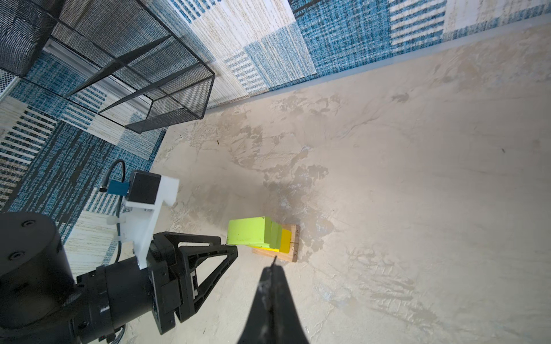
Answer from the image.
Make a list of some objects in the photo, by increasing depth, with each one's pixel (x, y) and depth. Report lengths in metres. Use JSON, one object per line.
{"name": "green block", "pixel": [256, 232], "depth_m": 0.238}
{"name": "green block", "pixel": [276, 229], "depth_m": 0.257}
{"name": "yellow block", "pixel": [285, 246], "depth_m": 0.277}
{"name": "wooden block", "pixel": [292, 256], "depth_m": 0.281}

